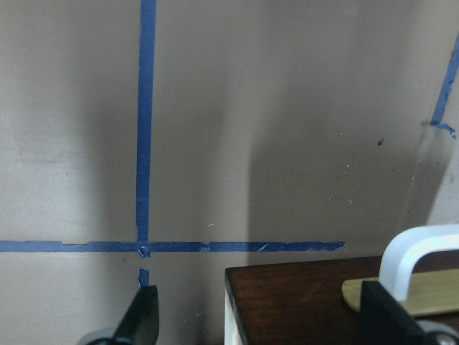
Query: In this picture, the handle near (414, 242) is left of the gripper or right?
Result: Relative to the gripper, the handle near (414, 242) is on the right.
